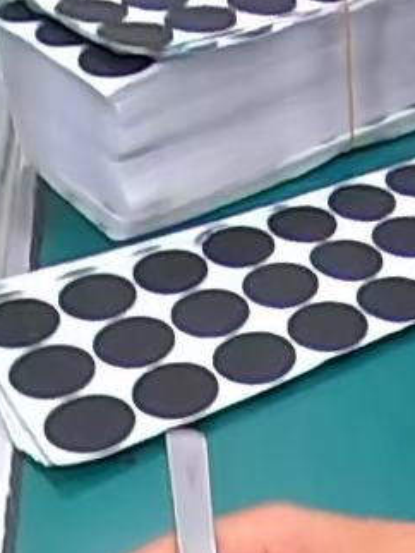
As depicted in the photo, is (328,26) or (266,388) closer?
(266,388)

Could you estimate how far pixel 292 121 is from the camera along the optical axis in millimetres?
540

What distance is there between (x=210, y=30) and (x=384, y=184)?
0.133 meters

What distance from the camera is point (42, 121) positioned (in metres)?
0.530

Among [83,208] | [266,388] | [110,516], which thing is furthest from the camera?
[83,208]

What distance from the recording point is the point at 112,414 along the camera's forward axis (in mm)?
397

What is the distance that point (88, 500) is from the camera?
1.214ft

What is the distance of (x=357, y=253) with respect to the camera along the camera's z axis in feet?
1.586

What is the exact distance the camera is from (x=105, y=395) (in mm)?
410

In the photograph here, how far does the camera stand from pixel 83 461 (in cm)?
37.5

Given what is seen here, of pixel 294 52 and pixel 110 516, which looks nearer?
pixel 110 516

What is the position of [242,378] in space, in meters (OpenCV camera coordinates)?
(0.015, 0.042, 0.412)

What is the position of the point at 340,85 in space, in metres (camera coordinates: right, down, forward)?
(0.073, -0.104, 0.548)

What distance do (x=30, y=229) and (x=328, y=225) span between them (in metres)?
0.154

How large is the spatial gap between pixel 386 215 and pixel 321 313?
90 mm

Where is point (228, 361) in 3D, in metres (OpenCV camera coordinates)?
(0.009, 0.036, 0.425)

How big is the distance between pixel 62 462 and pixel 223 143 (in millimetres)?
205

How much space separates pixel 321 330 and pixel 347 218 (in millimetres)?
94

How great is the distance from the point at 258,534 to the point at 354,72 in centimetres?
35.1

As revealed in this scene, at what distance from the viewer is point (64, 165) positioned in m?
0.530

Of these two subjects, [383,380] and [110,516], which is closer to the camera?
[110,516]

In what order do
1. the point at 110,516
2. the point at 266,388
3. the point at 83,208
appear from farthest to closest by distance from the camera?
the point at 83,208 → the point at 266,388 → the point at 110,516

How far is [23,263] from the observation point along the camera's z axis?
1.643ft
